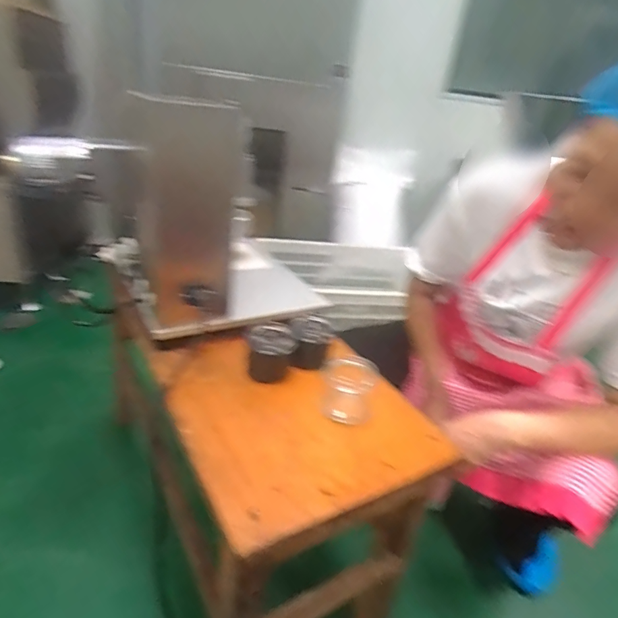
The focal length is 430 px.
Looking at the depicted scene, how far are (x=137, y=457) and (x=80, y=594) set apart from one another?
271 millimetres

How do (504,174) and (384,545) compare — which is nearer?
(384,545)

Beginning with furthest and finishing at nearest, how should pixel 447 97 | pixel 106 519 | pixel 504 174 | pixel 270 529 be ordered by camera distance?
pixel 447 97 → pixel 106 519 → pixel 504 174 → pixel 270 529

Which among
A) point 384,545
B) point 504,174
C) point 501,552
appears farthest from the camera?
point 501,552

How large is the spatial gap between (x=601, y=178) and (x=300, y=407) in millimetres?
473

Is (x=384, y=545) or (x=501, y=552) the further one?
(x=501, y=552)

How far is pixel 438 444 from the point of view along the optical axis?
20.72 inches

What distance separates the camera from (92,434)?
100.9 cm

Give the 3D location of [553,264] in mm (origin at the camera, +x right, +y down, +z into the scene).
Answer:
(386, -70, 682)

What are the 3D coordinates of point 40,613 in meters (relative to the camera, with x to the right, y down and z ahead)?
(-0.414, 0.469, 0.665)

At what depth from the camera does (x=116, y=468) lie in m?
0.900

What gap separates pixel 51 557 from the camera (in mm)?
737

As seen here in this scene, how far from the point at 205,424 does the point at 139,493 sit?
0.435m

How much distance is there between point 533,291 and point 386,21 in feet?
4.864

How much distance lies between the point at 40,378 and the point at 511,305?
1.149 meters

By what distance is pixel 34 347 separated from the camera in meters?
1.252

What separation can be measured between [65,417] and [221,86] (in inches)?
40.14

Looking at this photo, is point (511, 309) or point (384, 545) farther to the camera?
point (511, 309)

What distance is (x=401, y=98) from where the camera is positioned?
1860mm

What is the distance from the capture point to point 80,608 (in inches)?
26.64

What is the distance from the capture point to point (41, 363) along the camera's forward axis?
47.70 inches

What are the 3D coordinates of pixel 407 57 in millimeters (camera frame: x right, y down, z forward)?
(408, -1039, 1783)

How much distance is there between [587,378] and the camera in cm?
81.5
